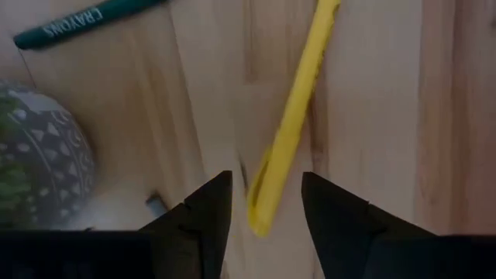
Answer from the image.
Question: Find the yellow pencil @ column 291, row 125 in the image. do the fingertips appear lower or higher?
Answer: lower

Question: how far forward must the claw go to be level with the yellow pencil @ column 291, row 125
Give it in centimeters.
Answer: 2.1 cm

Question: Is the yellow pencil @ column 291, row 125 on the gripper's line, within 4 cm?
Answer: yep

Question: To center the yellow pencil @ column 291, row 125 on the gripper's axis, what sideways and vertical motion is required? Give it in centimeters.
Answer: 1.0 cm right; 2.1 cm up

